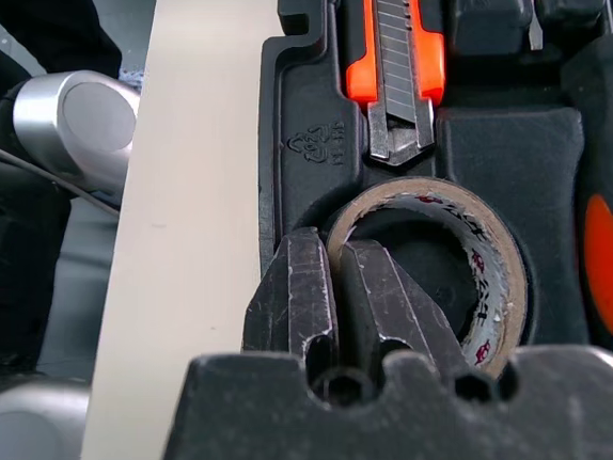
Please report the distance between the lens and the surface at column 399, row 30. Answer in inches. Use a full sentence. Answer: From where the picture was taken, the surface at column 399, row 30 is about 5.1 in away.
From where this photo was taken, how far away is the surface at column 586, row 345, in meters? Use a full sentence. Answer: The depth of the surface at column 586, row 345 is 0.100 m.
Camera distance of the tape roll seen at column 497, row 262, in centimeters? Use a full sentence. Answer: Relative to the camera, the tape roll seen at column 497, row 262 sits at a depth of 10.1 cm.
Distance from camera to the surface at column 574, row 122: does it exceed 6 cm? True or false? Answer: True
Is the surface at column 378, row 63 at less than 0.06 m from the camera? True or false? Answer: False
